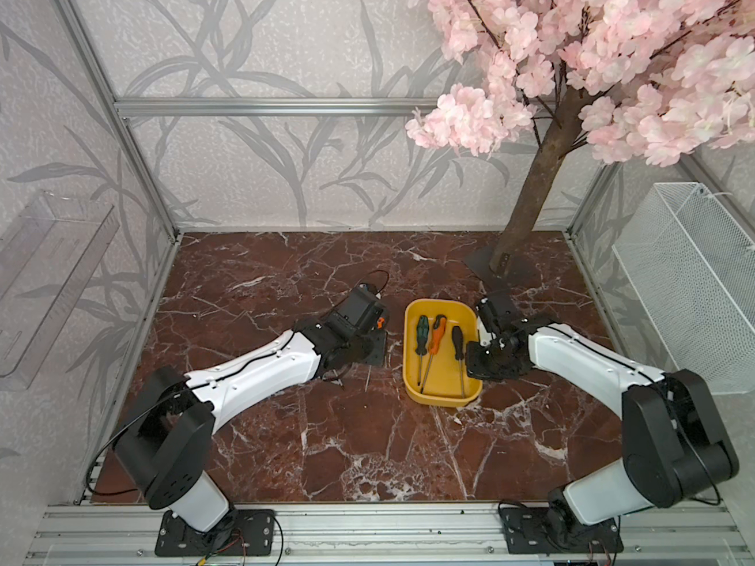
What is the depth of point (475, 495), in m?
0.793
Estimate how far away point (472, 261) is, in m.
1.161
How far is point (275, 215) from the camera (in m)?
1.238
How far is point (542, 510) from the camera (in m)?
0.768
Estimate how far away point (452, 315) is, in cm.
102.2
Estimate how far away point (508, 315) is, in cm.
73.5
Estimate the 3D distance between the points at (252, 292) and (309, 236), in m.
0.242
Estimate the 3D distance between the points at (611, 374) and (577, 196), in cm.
80.9
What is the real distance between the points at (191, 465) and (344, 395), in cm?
49.4
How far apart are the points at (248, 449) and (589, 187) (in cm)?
107.5
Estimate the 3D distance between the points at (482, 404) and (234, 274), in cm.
69.0
